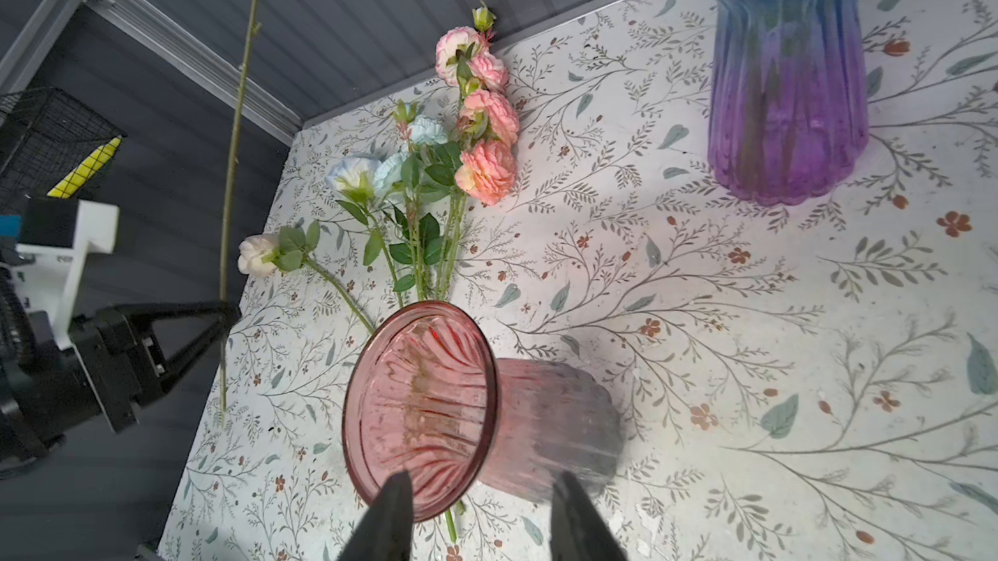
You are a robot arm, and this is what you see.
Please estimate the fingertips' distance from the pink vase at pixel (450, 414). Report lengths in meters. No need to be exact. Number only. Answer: 0.17
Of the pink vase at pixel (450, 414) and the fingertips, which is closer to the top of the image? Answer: the pink vase at pixel (450, 414)
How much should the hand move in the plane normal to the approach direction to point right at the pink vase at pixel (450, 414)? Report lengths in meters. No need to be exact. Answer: 0.02 to the left; 0.11 down
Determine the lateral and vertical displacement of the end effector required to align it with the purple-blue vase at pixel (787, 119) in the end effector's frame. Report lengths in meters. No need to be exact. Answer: 0.20 to the right; 0.03 up
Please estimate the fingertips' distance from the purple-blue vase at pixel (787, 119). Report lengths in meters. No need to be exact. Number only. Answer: 0.30
